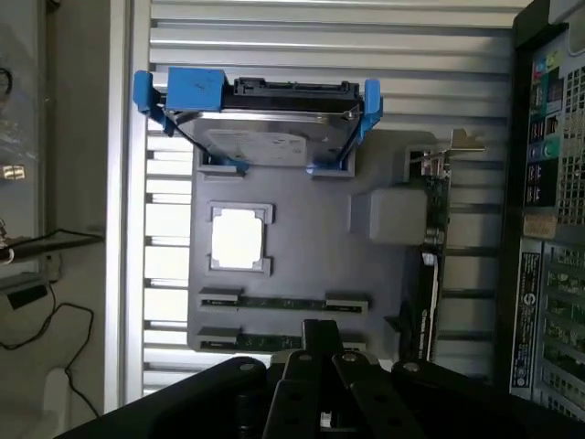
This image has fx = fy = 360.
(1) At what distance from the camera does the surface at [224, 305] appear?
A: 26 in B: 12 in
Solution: B
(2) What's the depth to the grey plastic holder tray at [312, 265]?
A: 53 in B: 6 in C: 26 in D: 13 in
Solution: D
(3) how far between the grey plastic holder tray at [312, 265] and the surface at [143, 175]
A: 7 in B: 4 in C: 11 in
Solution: A
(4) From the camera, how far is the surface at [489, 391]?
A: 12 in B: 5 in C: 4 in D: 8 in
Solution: C
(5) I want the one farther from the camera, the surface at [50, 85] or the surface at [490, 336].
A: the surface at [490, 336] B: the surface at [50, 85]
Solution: B
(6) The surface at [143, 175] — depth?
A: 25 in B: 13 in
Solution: B
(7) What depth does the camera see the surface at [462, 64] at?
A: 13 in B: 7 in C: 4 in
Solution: A
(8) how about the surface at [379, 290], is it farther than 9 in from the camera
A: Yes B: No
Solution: A
